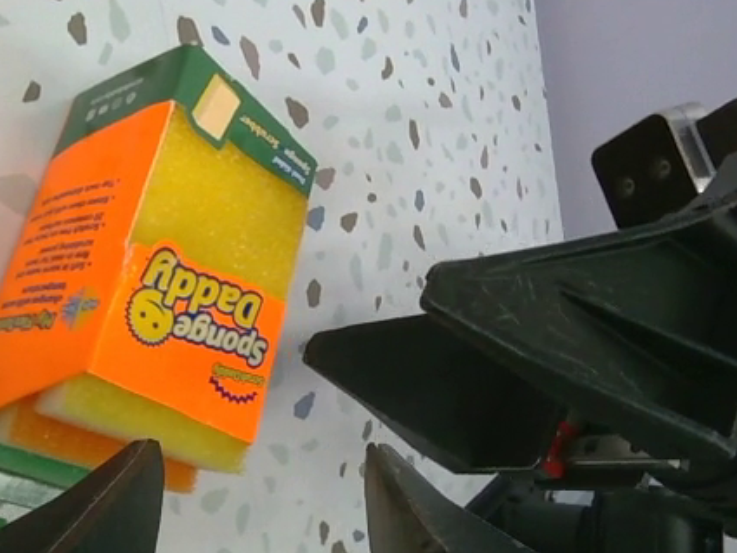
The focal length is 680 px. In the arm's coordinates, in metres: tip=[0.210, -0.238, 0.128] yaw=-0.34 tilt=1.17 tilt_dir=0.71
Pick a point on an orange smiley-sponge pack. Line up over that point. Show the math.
Orange smiley-sponge pack: pixel (136, 319)
Going straight down, the gripper lands at: (42, 439)
Error right in the image ≈ 0.007 m
Error up in the image ≈ 0.034 m
Image right, in the arm's axes = (cos(yaw), sin(yaw)) = (cos(-0.34), sin(-0.34)) = (0.943, -0.333)
Image up, in the arm's axes = (-sin(yaw), cos(yaw)) = (0.333, 0.943)
Move = error right · image right + error up · image up = 0.007 · (0.943, -0.333) + 0.034 · (0.333, 0.943) = (0.018, 0.030) m
Goal = tip + move = (0.210, -0.238) + (0.018, 0.030) = (0.228, -0.208) m
Length of the move = √(0.018² + 0.030²) = 0.035 m
Lined up before the move (within 0.02 m)? 0.035 ≥ 0.02, so no
